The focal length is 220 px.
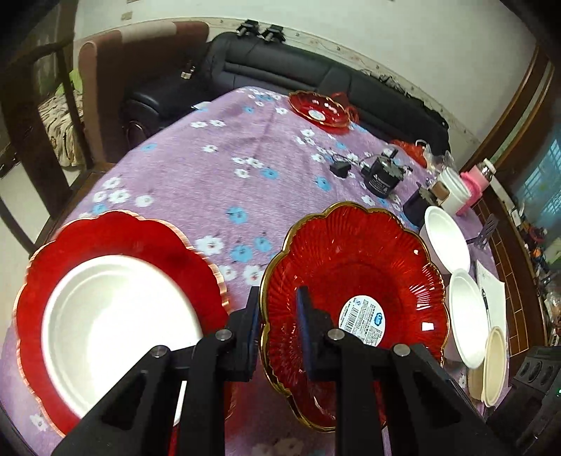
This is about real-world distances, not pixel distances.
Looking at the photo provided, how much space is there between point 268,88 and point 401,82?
0.952 meters

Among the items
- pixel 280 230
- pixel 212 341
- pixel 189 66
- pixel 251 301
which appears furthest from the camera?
pixel 189 66

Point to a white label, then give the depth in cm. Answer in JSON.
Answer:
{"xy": [364, 317], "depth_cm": 14.3}

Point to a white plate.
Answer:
[116,323]

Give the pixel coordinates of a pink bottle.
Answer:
[473,182]

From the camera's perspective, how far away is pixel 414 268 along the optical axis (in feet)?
0.519

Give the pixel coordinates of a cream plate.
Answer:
[494, 365]

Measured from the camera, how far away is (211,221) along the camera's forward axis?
226 millimetres

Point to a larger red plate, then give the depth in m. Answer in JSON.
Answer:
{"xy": [147, 235], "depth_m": 0.154}

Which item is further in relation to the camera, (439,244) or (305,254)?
(439,244)

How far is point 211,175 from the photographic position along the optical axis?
26.0 cm

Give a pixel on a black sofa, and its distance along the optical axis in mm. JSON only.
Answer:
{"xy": [281, 70], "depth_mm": 1019}

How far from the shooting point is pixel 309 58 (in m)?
0.979

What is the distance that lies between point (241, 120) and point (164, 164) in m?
0.193

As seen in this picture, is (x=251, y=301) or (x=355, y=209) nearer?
(x=251, y=301)

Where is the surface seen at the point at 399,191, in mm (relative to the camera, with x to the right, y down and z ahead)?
(246, -92, 389)

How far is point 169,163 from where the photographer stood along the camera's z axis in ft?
0.804

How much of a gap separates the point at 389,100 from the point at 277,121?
1.131 metres

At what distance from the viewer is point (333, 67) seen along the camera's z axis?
994mm

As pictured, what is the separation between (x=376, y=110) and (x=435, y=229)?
1.136 m

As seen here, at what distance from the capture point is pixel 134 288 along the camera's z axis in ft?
0.423

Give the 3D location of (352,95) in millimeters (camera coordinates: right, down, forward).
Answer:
(445, -859, 1056)

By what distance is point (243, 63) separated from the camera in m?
1.008
